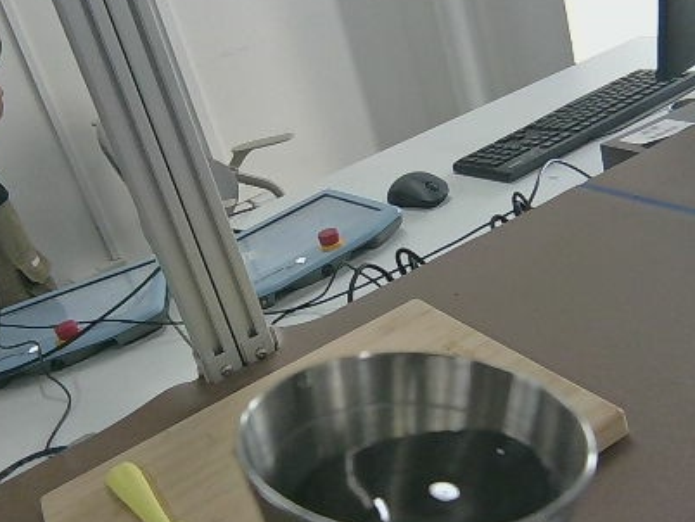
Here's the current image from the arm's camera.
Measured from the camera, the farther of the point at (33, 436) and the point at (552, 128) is the point at (552, 128).
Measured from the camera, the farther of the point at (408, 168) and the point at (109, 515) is the point at (408, 168).
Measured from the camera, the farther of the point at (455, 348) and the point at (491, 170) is the point at (491, 170).
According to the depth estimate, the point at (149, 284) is 114.2cm from the camera.
